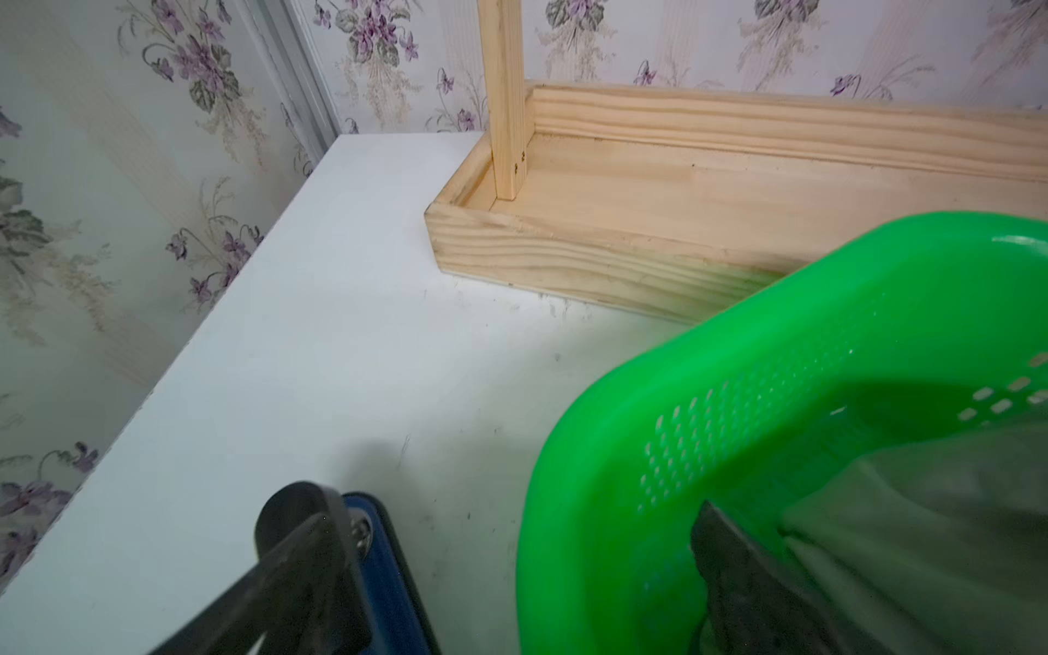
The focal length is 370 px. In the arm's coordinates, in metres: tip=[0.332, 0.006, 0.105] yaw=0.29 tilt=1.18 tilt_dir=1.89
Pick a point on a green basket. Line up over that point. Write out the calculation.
Green basket: pixel (893, 346)
Spot straight below the gripper: (519, 536)
Gap right in the image ≈ 0.185 m
Gap up in the image ≈ 0.087 m
Image right, in the arm's axes = (cos(yaw), sin(yaw)) = (cos(0.29), sin(0.29)) = (0.958, 0.286)
Image up, in the arm's axes = (-sin(yaw), cos(yaw)) = (-0.286, 0.958)
Move = gap right · image right + gap up · image up = 0.185 · (0.958, 0.286) + 0.087 · (-0.286, 0.958) = (0.152, 0.136) m
Goal = tip + move = (0.332, 0.006) + (0.152, 0.136) = (0.484, 0.142) m
Distance to move = √(0.152² + 0.136²) = 0.204 m
Lined up to begin with (within 0.02 m)? 0.204 ≥ 0.02, so no
